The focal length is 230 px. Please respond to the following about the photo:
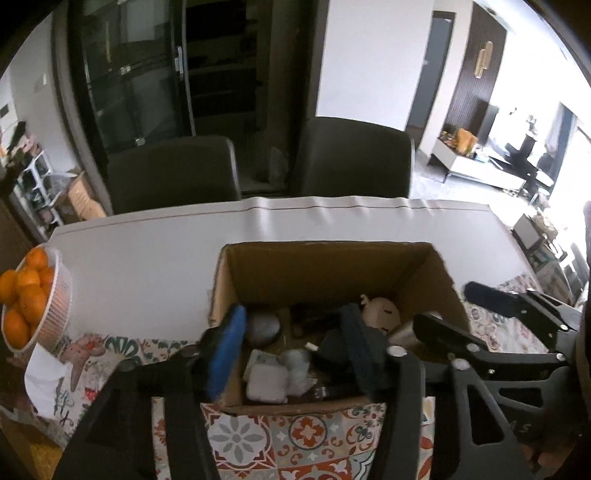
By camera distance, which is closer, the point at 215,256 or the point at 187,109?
the point at 215,256

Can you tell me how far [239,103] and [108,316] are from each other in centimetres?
296.1

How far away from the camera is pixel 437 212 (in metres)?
0.51

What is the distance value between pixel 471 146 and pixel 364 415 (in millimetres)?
2696

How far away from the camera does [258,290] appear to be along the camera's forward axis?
26.9 cm

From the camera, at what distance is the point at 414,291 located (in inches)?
10.29

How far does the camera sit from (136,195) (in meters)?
0.46

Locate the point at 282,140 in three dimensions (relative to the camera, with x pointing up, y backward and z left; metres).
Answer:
(0.740, -1.392, 0.073)

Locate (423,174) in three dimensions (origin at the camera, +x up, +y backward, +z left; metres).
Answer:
(0.842, -2.095, -1.431)

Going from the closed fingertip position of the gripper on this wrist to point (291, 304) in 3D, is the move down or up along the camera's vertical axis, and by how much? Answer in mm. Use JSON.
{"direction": "down", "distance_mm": 37}

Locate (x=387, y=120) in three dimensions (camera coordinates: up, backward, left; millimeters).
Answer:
(805, -1149, -585)

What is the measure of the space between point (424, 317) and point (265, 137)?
4.927ft

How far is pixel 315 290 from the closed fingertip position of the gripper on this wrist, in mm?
152

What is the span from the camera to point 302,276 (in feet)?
0.82

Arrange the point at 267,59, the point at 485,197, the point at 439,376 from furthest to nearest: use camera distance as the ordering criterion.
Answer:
the point at 485,197
the point at 267,59
the point at 439,376

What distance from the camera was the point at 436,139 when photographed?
78.68 inches

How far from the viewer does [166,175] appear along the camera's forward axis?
45.2 cm

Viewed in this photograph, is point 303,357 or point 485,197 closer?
point 303,357

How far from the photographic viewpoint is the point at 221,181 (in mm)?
479

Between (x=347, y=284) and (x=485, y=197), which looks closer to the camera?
(x=347, y=284)

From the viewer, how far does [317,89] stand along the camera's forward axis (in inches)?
37.60

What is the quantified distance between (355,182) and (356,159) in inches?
2.78

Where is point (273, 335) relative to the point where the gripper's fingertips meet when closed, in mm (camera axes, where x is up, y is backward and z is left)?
(-74, -146, 24)

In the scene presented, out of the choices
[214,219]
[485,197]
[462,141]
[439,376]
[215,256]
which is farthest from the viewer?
[485,197]

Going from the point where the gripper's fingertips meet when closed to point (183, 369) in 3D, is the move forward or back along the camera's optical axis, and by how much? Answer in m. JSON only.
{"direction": "back", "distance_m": 0.069}

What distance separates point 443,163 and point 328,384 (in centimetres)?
264.4

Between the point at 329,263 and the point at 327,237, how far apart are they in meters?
0.20
